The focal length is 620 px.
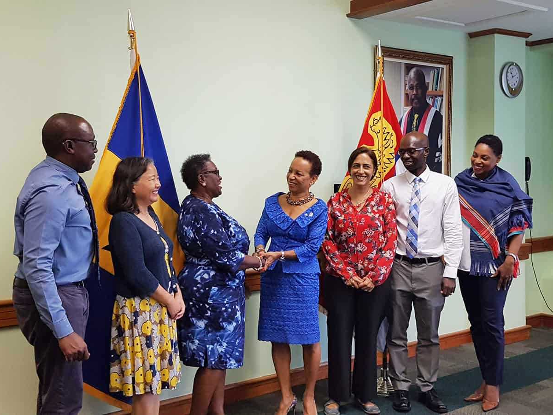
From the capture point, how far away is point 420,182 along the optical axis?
353cm

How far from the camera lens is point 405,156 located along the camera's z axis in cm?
352

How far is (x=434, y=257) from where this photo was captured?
3506mm

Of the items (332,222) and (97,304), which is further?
(332,222)

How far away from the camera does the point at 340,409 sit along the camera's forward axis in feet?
11.7

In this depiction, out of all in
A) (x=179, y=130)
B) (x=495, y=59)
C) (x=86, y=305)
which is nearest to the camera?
(x=86, y=305)

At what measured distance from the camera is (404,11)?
4142mm

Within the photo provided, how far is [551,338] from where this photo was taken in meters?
5.21

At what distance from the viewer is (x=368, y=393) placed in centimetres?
352

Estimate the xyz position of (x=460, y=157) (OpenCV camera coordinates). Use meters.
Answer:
(1.48, -0.40, 4.96)

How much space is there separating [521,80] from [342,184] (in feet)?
6.98

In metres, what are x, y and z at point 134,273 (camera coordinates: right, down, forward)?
(-0.59, 0.27, 2.55)

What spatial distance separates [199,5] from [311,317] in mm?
1856

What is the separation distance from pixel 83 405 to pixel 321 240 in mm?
1480

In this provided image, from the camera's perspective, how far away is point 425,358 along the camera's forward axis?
3599mm

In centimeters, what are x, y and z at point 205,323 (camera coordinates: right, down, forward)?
(-34, 55, 295)

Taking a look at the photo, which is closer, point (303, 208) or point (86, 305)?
point (86, 305)

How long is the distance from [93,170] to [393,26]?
247 centimetres

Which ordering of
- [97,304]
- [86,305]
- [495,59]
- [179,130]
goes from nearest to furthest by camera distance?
[86,305]
[97,304]
[179,130]
[495,59]

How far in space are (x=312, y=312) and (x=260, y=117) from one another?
1.25 m

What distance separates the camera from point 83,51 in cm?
310

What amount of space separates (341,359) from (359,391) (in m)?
0.24

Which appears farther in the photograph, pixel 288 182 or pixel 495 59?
pixel 495 59
